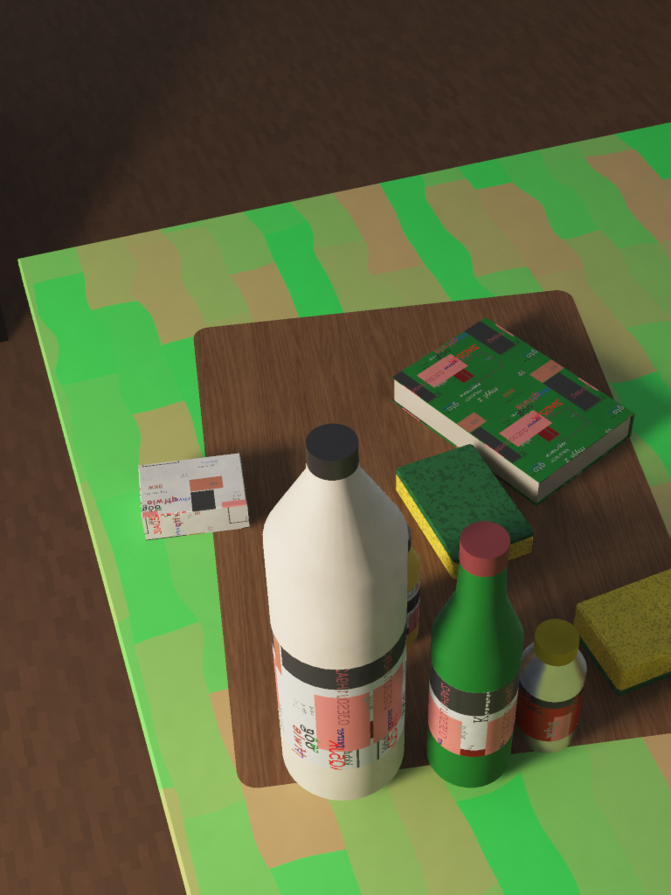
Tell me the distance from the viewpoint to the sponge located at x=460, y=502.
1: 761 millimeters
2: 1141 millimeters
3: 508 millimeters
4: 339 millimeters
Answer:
2: 1141 millimeters
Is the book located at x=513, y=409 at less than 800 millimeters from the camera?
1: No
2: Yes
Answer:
1: No
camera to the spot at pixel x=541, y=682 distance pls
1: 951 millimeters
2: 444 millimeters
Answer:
1: 951 millimeters
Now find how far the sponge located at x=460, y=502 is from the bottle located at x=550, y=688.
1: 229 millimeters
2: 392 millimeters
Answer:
1: 229 millimeters
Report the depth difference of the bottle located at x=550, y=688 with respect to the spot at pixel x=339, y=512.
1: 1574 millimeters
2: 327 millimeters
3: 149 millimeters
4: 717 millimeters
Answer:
3: 149 millimeters
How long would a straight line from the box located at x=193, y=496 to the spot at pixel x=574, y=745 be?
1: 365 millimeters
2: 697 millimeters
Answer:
1: 365 millimeters
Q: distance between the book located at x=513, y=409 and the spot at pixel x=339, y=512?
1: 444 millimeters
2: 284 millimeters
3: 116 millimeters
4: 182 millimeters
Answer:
1: 444 millimeters
